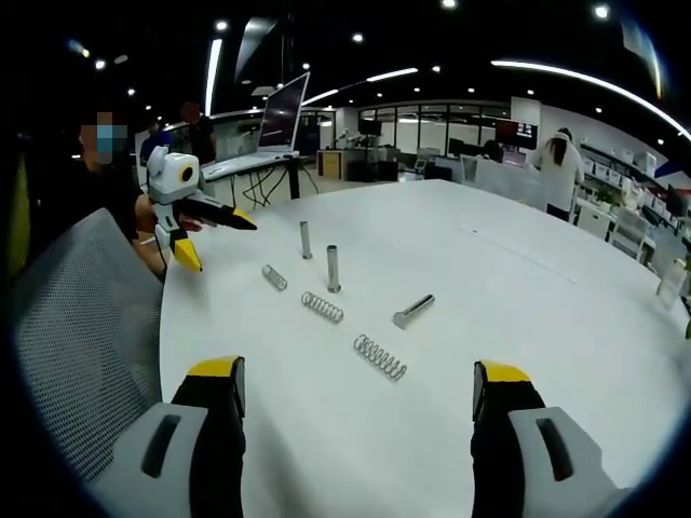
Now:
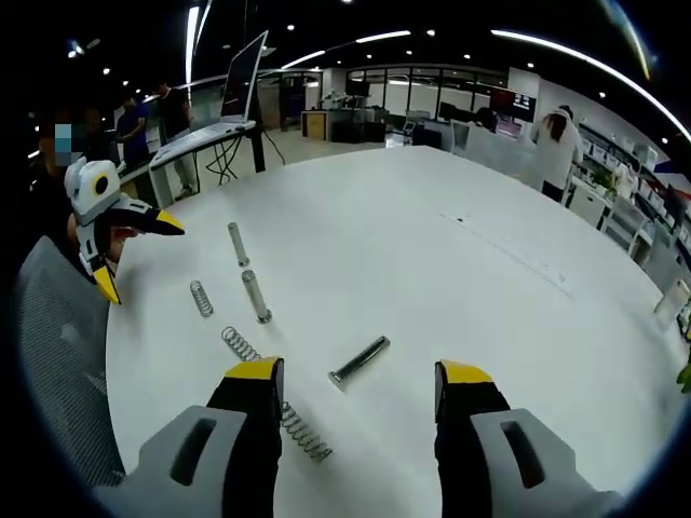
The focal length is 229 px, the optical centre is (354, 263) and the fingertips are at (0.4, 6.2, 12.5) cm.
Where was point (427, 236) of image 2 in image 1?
[451, 243]
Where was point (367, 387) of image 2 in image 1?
[421, 329]
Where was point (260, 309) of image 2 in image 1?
[335, 281]
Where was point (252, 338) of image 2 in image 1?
[326, 302]
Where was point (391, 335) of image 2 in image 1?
[434, 295]
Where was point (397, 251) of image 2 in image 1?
[430, 251]
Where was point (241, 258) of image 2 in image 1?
[306, 252]
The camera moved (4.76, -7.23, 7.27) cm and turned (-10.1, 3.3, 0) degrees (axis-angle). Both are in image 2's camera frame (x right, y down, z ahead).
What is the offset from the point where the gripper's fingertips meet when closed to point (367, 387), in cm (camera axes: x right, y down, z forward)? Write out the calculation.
In image 1: (421, 329)
Lens distortion: too large to triangulate
Depth ≈ 16.4 cm
Right of the camera ≈ 1.1 cm
Down from the camera ≈ 10.0 cm
From the fingertips = (right, down, depth) - fingertips = (1.1, 10.0, 16.4) - (0.4, 6.2, 12.5) = (0.7, 3.8, 3.9) cm
Would the fingertips close on that exact spot? no
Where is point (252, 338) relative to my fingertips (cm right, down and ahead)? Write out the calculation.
In image 1: (326, 302)
Lens distortion: too large to triangulate
Depth ≈ 19.2 cm
Right of the camera ≈ -9.6 cm
Down from the camera ≈ 7.0 cm
From the fingertips = (right, down, depth) - fingertips = (-9.6, 7.0, 19.2) - (0.4, 6.2, 12.5) = (-10.0, 0.8, 6.7) cm
Would the fingertips close on that exact spot? no
